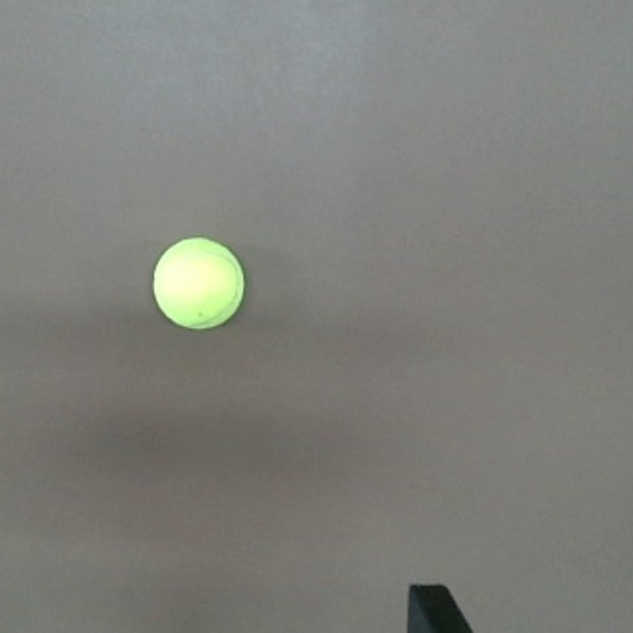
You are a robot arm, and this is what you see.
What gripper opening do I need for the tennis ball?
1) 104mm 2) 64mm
2
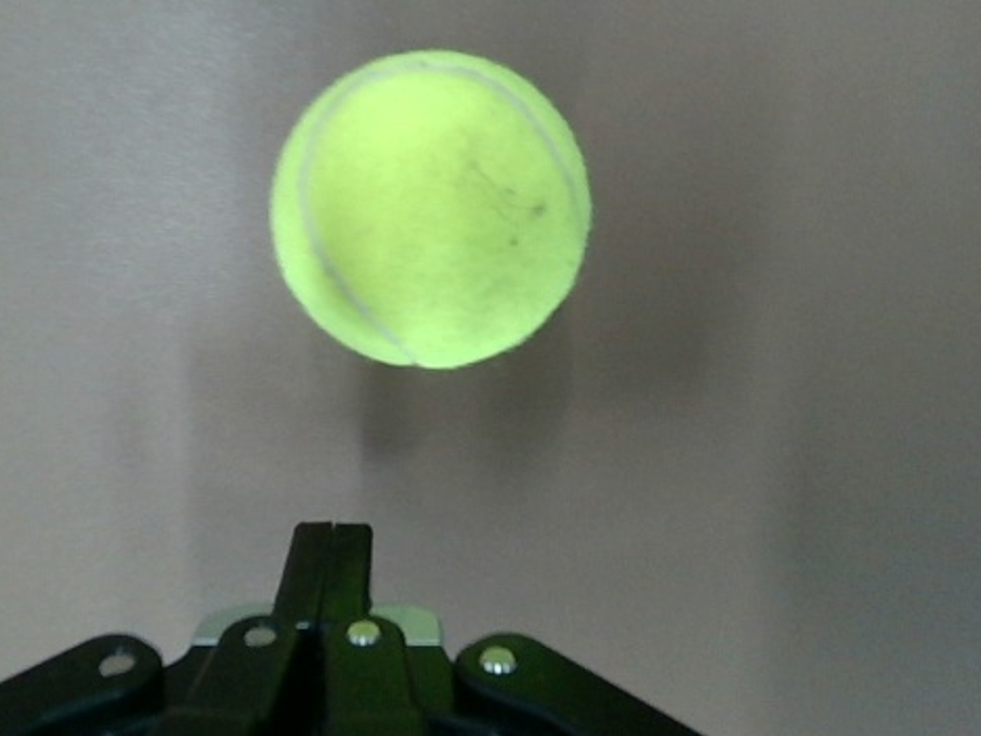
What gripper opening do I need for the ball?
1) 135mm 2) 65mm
2
